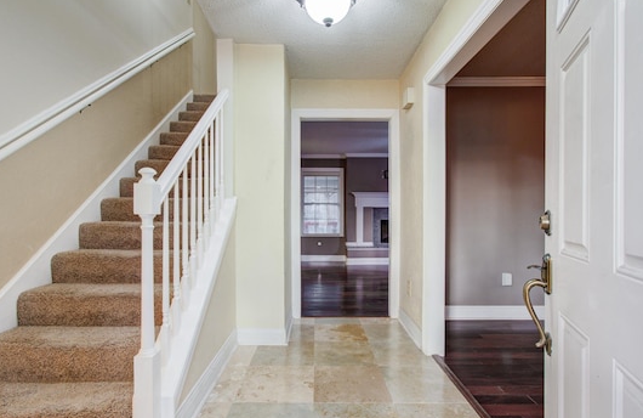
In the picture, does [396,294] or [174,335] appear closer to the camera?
[174,335]

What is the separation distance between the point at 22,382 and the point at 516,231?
394 cm

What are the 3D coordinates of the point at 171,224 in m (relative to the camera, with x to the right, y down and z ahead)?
(-1.11, 0.11, 2.60)

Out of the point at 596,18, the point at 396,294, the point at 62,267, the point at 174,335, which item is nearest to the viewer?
the point at 596,18

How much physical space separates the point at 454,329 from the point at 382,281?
240cm

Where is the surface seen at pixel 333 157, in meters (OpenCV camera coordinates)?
(0.26, -1.17, 8.09)

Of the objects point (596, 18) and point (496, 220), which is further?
point (496, 220)

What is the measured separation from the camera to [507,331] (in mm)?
3201

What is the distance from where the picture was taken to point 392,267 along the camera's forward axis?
352 centimetres

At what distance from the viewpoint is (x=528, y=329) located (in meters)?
3.23

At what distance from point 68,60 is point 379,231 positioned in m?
6.54

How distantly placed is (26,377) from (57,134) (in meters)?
1.43

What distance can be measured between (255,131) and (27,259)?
169 cm

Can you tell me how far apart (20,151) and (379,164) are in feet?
22.4

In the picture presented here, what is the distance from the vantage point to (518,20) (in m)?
2.40

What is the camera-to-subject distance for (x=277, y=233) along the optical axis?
9.23 ft

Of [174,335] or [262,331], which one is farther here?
[262,331]

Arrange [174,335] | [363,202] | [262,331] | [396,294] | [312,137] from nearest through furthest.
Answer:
[174,335], [262,331], [396,294], [312,137], [363,202]

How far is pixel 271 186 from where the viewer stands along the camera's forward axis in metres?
2.82

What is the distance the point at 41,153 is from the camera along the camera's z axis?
2110 mm

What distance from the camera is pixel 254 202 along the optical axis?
2.82 meters

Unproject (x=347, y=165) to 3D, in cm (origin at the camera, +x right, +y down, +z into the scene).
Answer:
(59, -97, 800)

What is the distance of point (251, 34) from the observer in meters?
2.64
